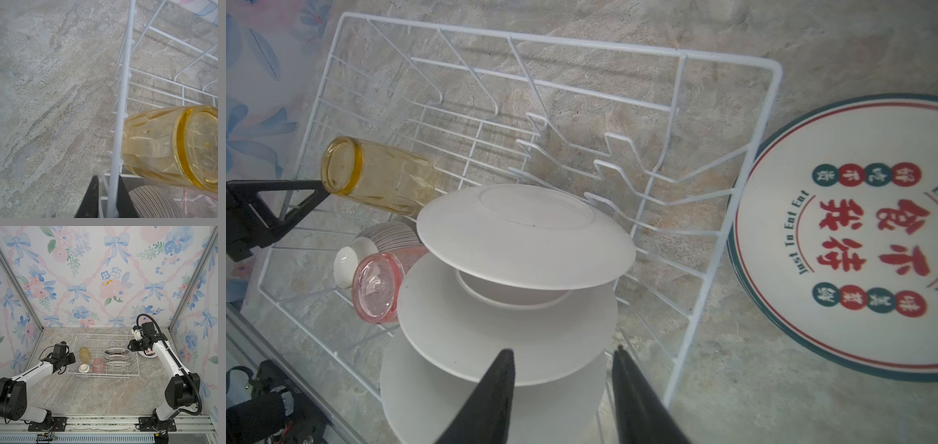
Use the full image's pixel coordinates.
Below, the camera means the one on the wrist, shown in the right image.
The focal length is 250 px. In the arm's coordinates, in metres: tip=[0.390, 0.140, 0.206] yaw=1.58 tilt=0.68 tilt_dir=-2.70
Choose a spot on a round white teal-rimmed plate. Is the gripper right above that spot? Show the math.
Round white teal-rimmed plate: at (842, 237)
Going straight down, the gripper lands at: (616, 295)
Offset right in the image ≈ 0.189 m
Offset up in the image ≈ 0.053 m
Image right, in the arm's axes = (cos(yaw), sin(yaw)) = (cos(1.58), sin(1.58)) = (-0.009, 1.000)
Image up, in the arm's axes = (-sin(yaw), cos(yaw)) = (-1.000, -0.009)
Move = offset right × image right + offset up × image up = 0.189 × (-0.009, 1.000) + 0.053 × (-1.000, -0.009) = (-0.055, 0.189) m
Target = tip + move = (0.390, 0.140) + (-0.055, 0.189) = (0.335, 0.329) m
Distance to move = √((-0.055)² + 0.189²) = 0.197 m
Lined up (within 0.02 m)? 0.197 ≥ 0.02, so no
